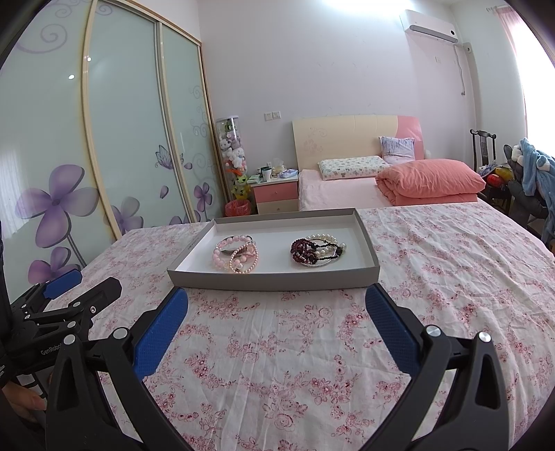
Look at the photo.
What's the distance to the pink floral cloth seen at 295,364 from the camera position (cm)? 18.6 centimeters
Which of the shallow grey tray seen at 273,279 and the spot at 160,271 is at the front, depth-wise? the shallow grey tray seen at 273,279
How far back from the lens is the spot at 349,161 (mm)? 1953 millimeters
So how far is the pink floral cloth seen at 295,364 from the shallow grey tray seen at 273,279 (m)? 0.120 meters
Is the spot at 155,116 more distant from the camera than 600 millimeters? yes
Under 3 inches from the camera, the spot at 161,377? no
